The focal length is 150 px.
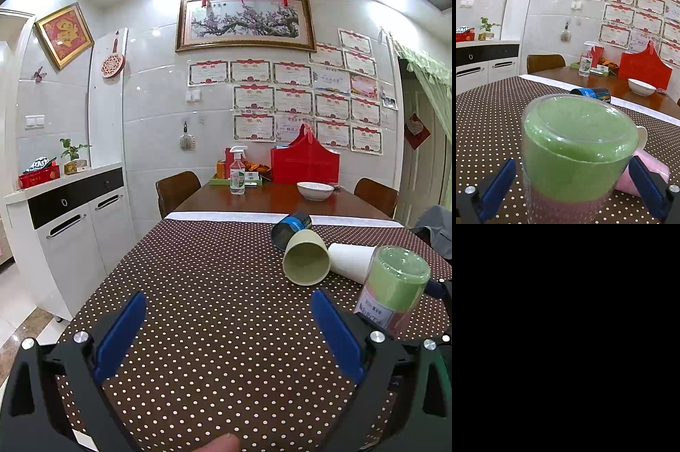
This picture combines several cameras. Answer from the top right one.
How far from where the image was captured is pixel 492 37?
1.153 metres

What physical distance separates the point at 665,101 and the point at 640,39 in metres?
0.680

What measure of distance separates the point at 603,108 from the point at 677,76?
1394 mm

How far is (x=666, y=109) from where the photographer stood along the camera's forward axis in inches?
23.21

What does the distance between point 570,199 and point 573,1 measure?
1571 millimetres

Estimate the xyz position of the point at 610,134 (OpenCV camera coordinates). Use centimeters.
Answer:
(2.0, 1.1, 7.0)

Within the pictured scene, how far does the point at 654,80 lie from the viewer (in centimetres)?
99.2

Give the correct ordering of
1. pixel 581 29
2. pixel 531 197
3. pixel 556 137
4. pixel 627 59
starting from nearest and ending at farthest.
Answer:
pixel 556 137 → pixel 531 197 → pixel 627 59 → pixel 581 29

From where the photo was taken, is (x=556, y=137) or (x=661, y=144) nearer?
(x=556, y=137)

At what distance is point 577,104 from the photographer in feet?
0.304

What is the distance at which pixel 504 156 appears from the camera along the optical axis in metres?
0.215

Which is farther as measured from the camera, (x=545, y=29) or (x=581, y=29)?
(x=545, y=29)

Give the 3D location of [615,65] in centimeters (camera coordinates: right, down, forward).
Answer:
(39.5, -39.7, 117.7)

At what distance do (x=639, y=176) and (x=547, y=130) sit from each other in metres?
0.070

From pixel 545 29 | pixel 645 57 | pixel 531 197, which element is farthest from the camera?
pixel 545 29

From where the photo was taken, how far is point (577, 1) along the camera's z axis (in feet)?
3.791

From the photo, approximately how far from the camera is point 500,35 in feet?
5.117

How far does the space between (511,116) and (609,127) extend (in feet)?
0.957

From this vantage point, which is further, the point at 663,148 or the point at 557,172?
the point at 663,148

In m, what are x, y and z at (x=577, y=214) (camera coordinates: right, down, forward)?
(0.006, 0.063, 0.077)

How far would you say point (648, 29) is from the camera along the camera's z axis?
3.365 ft

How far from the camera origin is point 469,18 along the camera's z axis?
1.047m

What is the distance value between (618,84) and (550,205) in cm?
84.9
